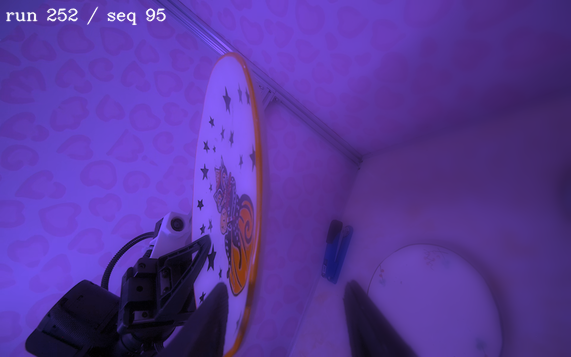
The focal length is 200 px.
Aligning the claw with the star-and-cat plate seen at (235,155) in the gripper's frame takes 3.6 centimeters to the left and 3.2 centimeters up.
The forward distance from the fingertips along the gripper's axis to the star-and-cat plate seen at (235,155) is 9.0 centimeters.
